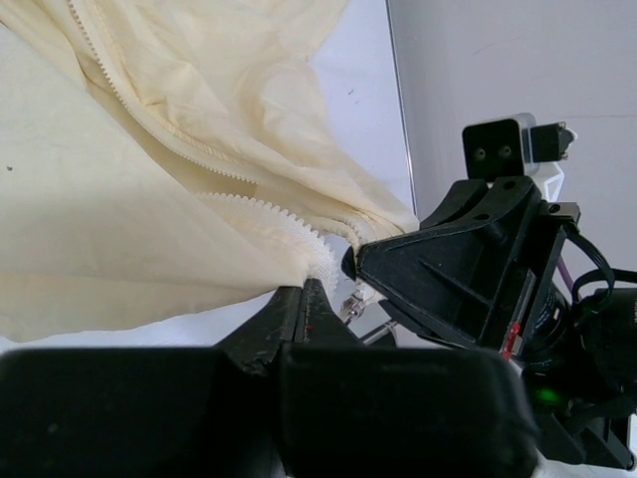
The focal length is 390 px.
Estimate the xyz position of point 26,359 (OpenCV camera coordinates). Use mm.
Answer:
(-25, 10, 33)

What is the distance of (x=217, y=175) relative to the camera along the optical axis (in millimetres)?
310

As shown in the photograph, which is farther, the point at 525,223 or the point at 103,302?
the point at 525,223

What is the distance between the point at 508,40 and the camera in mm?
580

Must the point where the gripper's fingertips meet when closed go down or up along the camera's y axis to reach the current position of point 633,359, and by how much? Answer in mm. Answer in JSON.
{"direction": "down", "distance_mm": 53}

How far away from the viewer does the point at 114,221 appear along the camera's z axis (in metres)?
0.171

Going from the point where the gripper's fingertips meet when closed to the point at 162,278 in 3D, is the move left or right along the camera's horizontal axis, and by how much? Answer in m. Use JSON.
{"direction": "left", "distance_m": 0.060}

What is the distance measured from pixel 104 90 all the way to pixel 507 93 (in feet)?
1.821

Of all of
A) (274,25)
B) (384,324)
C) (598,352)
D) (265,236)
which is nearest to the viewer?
(265,236)

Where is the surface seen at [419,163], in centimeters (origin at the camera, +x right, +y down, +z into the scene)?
(17.6, -13.8, 68.2)

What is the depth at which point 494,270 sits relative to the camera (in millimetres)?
206

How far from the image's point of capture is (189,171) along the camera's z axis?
31.0cm

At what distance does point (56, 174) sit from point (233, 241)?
9.3 cm

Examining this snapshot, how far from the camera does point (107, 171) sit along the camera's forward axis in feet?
0.575

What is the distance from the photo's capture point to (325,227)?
0.184 m

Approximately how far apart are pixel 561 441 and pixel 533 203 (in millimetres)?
177

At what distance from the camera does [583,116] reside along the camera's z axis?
0.530m

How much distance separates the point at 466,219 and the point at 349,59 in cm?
41.1

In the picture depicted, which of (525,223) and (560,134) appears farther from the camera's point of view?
(560,134)

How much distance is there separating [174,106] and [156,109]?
0.014m

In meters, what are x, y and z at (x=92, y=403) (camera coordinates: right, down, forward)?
(-0.018, 0.013, 0.031)

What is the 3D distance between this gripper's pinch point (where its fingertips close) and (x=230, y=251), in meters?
0.031

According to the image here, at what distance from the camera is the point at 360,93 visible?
1.811 ft

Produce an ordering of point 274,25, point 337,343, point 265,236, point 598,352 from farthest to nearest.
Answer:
point 274,25
point 598,352
point 265,236
point 337,343

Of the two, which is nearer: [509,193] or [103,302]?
[103,302]

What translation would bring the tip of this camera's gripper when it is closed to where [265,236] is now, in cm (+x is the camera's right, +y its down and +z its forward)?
(-1.4, -1.9, 0.1)

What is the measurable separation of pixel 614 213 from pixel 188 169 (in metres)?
0.550
